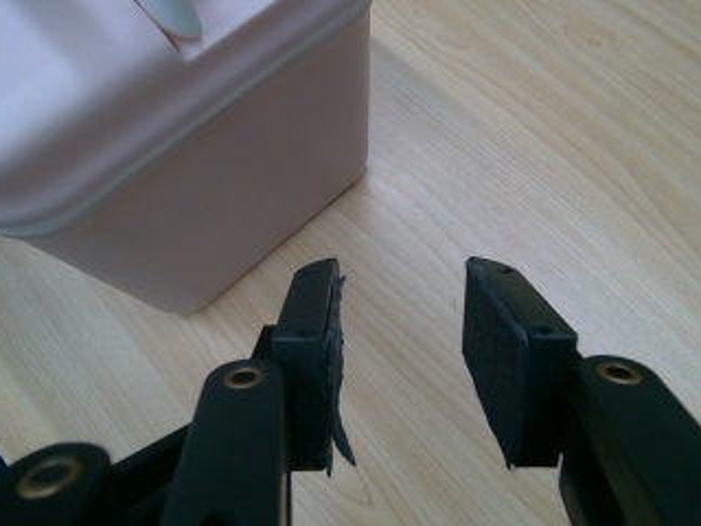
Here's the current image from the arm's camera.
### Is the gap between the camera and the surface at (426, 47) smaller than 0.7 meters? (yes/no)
yes

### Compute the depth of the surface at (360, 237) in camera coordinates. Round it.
~0.27 meters

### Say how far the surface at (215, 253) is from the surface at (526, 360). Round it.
~0.18 meters

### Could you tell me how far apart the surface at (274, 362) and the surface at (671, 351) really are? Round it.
~0.25 meters

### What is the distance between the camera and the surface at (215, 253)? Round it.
~0.22 meters

